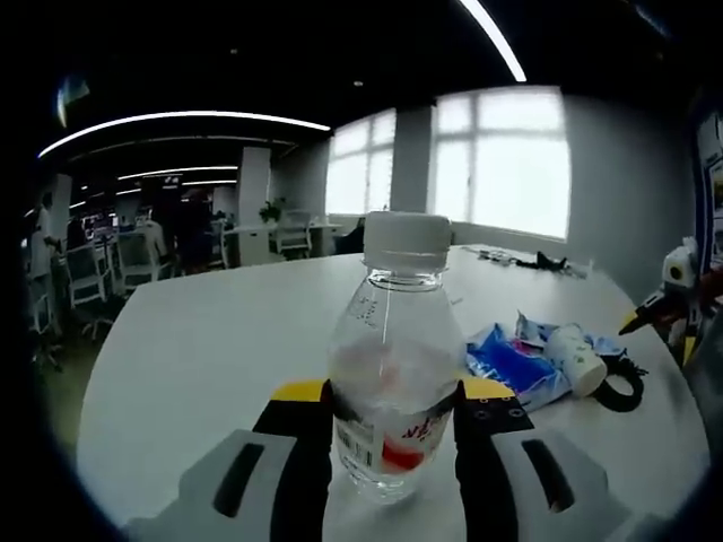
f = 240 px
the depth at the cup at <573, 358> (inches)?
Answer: 8.0 inches
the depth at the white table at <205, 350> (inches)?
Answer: 9.8 inches
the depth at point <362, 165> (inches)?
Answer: 145.7 inches
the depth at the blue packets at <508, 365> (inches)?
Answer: 9.7 inches
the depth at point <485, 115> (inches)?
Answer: 85.3 inches
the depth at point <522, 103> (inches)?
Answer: 70.6 inches
